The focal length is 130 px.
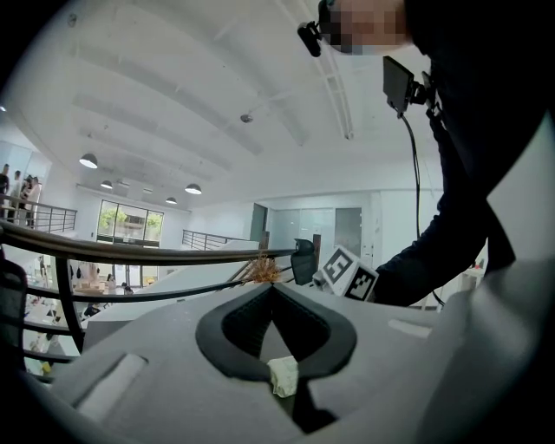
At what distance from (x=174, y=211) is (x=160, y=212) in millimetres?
682

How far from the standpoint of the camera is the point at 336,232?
417.3 cm

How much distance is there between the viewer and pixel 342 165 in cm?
251.7

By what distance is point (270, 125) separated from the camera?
2.600 meters

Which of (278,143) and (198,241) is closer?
(278,143)

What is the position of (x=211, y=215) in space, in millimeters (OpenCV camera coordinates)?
(-2811, -228, 5231)

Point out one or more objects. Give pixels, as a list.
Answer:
- small white scrap (284,378)

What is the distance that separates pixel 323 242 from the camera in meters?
4.326

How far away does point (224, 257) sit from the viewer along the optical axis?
2.623 ft

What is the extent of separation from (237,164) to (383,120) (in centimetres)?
437.9

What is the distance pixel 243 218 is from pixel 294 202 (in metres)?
1.962

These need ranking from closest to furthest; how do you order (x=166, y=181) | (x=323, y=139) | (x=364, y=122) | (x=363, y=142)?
(x=364, y=122) < (x=363, y=142) < (x=323, y=139) < (x=166, y=181)

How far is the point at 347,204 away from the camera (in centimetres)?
404.8

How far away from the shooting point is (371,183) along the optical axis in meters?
2.141

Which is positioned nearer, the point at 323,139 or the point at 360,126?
the point at 360,126

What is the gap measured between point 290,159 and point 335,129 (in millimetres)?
1322

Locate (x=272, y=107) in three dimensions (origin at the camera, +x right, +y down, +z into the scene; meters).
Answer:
(-0.084, -2.146, 2.008)

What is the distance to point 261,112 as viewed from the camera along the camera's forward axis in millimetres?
2253
